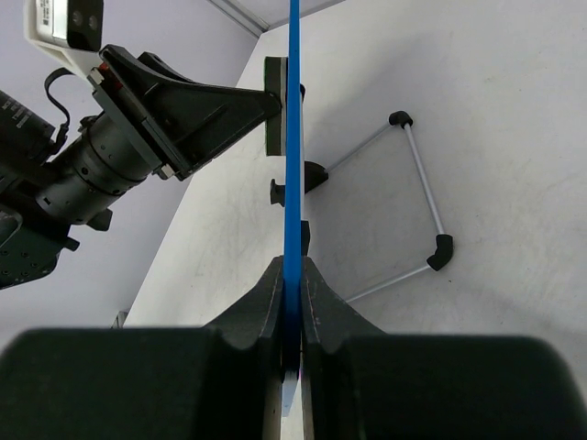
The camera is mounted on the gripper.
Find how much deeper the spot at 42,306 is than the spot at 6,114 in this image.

Approx. 19.9 inches

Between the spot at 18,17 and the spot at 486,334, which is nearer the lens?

The spot at 486,334

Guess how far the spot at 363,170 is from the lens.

Approx. 13.6 inches

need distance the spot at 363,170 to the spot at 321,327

Approx. 11.2 inches

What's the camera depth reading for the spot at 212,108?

Approx. 10.1 inches

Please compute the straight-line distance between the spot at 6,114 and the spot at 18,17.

Approx. 20.0 inches

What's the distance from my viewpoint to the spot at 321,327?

Approx. 3.0 inches

